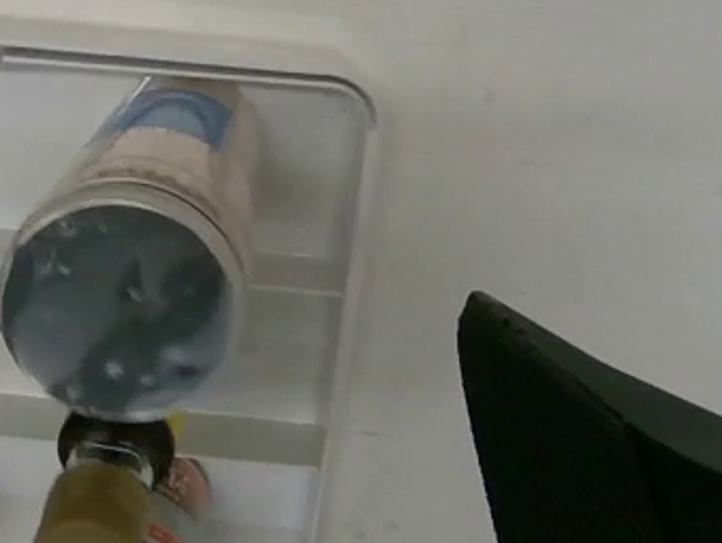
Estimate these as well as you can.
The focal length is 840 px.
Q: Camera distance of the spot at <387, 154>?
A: 33.6 cm
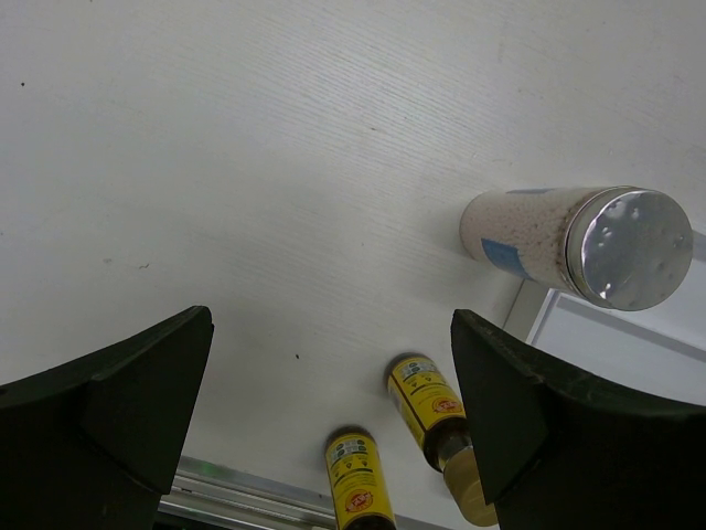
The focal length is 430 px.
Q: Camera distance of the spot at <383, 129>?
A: 32.1 cm
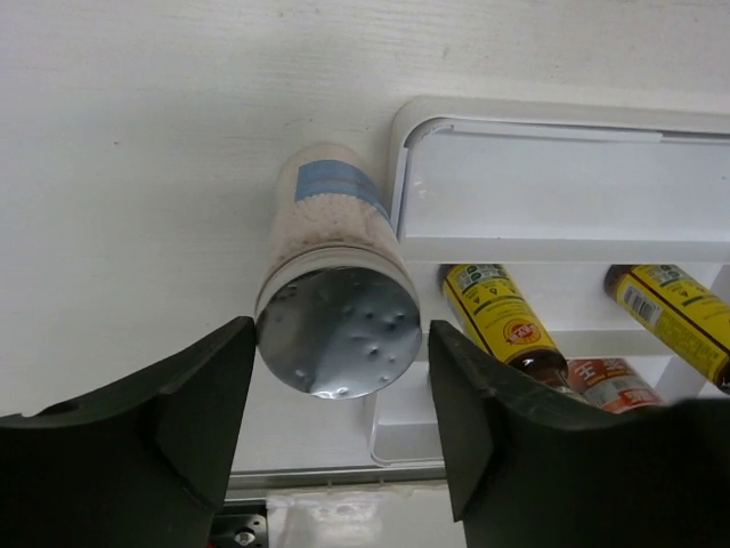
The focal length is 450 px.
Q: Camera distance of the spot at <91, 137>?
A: 25.1 cm
